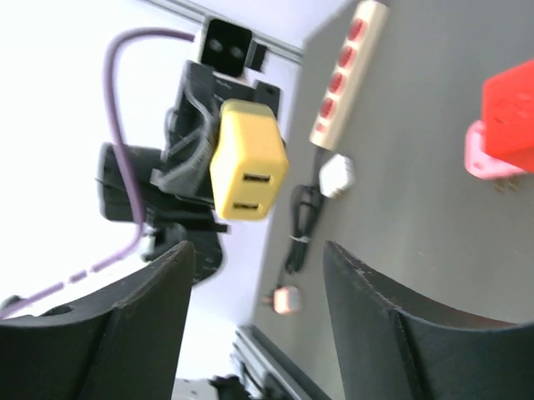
After turning the printed photo 360 degrees, which side of the yellow adapter located at (249,166) is the white adapter located at (336,174) on, left or right?
A. left
B. right
B
Suppose this picture is shown in an ordinary, unmirrored preview. Does the white adapter located at (336,174) appear on the right or left side of the yellow adapter located at (249,166)?
A. right
B. left
A
